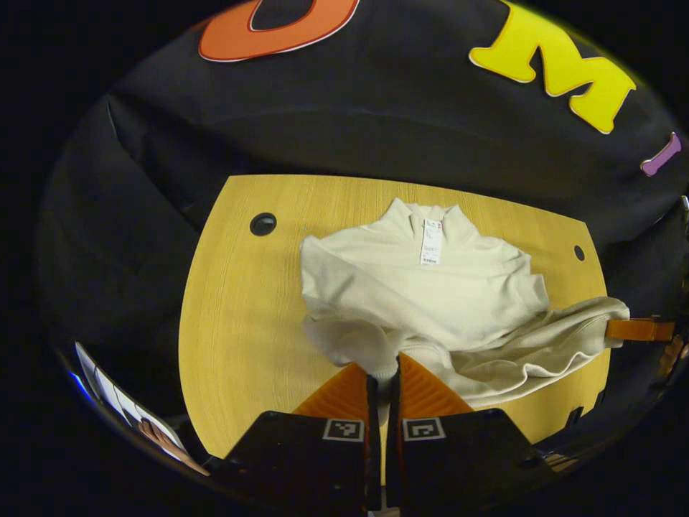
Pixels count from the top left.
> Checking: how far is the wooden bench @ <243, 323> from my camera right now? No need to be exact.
Approximately 11 in
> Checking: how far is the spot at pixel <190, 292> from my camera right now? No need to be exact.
Approximately 12 in
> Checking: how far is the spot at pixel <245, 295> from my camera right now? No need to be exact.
Approximately 12 in
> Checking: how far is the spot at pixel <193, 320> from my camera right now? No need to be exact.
Approximately 11 in
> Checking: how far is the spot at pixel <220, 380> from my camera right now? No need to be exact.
Approximately 10 in
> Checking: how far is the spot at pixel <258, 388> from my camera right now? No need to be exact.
Approximately 10 in
